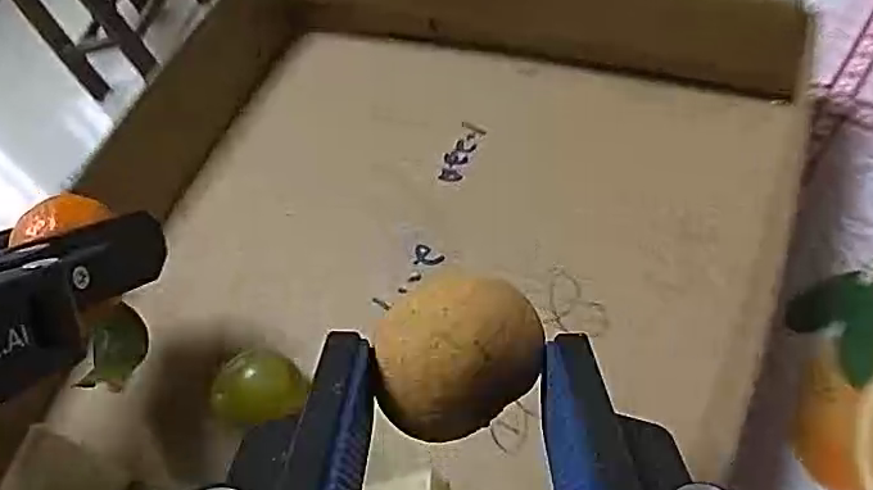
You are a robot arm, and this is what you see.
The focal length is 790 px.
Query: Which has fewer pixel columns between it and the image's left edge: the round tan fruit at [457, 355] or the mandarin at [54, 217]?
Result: the mandarin
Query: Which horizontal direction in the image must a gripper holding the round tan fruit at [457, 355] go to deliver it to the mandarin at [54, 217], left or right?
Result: left
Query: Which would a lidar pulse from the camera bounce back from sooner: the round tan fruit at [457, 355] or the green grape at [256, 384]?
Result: the round tan fruit
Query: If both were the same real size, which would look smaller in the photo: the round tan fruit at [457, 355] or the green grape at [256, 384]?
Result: the green grape
